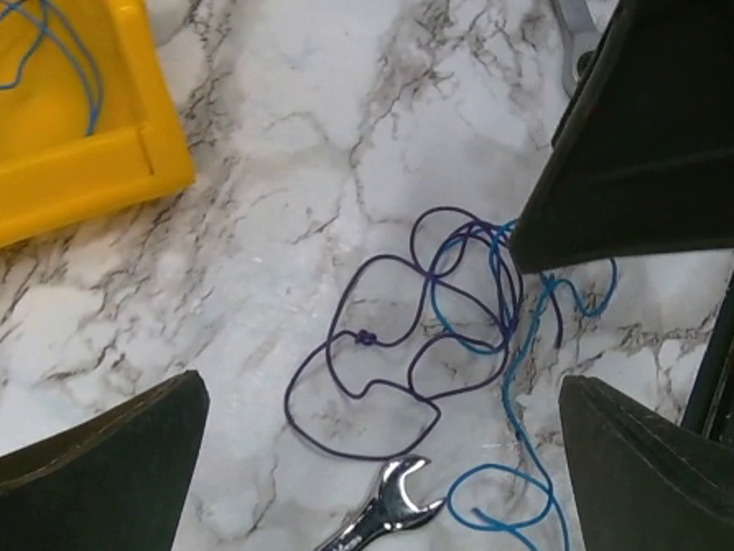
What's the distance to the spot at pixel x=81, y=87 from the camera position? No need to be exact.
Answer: Around 0.30 metres
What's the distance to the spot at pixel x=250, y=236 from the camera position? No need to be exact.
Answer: Around 0.29 metres
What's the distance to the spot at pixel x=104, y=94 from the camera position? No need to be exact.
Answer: Around 0.30 metres
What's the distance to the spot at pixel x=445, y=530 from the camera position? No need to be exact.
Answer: Around 0.26 metres
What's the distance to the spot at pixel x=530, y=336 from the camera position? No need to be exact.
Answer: Around 0.29 metres
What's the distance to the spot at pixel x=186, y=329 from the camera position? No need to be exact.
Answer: Around 0.27 metres
